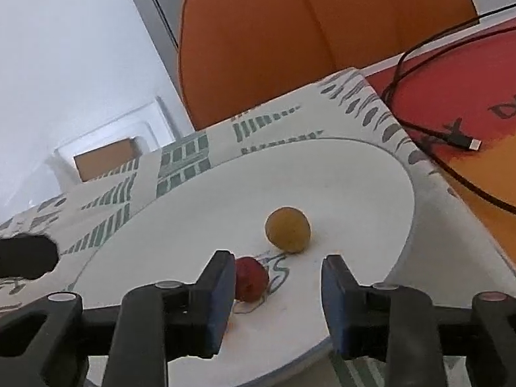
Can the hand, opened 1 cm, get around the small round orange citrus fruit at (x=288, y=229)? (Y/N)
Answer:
N
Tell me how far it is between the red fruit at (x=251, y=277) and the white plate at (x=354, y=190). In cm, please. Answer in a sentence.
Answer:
The segment joining the red fruit at (x=251, y=277) and the white plate at (x=354, y=190) has a length of 7.9 cm.
